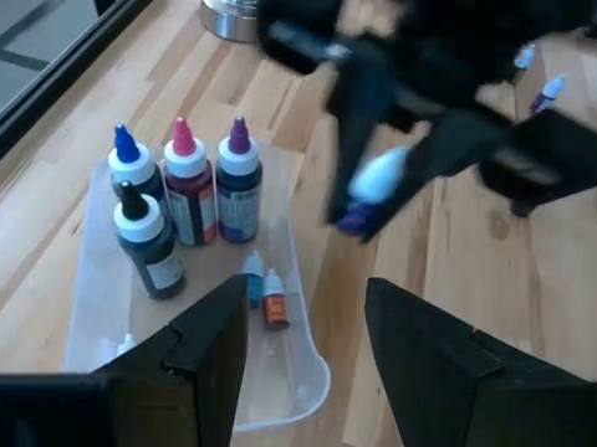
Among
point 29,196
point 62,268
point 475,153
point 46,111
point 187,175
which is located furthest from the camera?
point 46,111

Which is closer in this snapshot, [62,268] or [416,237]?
[62,268]

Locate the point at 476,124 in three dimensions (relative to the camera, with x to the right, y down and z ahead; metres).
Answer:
(0.085, -0.047, 0.196)

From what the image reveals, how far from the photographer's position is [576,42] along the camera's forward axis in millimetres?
626

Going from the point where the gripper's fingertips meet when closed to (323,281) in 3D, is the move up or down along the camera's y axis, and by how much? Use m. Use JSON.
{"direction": "down", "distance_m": 0.028}

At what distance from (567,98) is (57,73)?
623 millimetres

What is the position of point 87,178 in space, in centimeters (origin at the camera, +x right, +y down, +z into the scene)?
(-20.0, -4.3, 37.2)

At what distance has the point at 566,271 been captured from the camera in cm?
37.8

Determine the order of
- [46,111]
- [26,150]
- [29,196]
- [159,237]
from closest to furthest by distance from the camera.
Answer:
1. [159,237]
2. [29,196]
3. [26,150]
4. [46,111]

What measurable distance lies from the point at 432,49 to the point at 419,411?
0.589 feet

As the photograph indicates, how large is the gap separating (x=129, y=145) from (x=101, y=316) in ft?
0.444

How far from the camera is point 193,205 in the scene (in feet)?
0.973

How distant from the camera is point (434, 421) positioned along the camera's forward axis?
0.073m

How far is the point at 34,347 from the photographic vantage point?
0.918 ft

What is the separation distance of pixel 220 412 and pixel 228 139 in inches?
8.92

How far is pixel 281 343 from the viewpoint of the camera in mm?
306

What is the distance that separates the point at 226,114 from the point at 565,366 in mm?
391

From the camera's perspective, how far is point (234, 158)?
0.274 meters

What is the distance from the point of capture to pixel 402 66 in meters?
0.210

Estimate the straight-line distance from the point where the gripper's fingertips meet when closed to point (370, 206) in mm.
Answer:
100

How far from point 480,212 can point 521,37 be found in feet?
0.823

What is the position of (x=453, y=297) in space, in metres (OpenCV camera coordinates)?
(0.131, 0.063, 0.348)

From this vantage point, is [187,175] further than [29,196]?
No

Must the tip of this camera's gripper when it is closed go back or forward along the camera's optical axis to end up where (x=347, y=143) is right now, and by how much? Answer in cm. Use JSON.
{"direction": "forward", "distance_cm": 9.1}

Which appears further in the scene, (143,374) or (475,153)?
(475,153)

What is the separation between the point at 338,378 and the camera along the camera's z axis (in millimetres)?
296

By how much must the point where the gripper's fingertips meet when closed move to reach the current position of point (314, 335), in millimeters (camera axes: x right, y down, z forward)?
(7, 67, 203)
